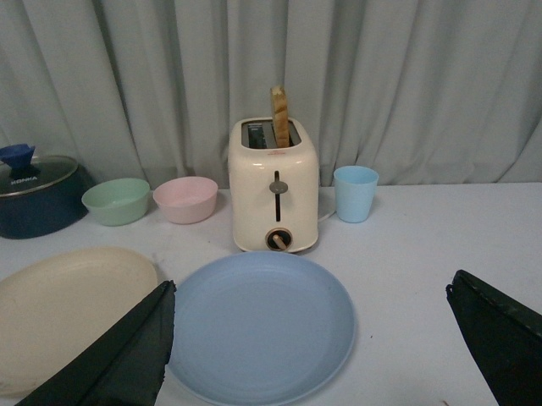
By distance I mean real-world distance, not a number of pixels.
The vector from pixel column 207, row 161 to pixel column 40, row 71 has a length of 32.1 cm.
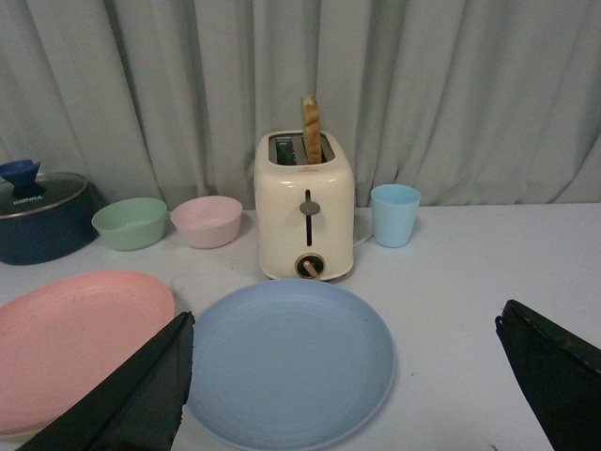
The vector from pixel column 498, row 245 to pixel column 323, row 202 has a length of 34.1 cm.
